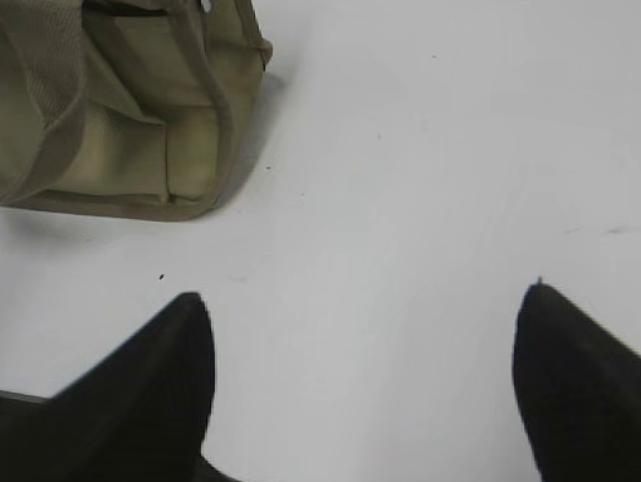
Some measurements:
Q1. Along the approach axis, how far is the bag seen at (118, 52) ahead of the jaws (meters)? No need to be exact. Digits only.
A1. 0.22

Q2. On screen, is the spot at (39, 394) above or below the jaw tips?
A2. below

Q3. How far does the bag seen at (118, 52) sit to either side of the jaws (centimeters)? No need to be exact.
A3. 12 left

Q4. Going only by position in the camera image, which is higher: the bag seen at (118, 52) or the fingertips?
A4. the bag seen at (118, 52)

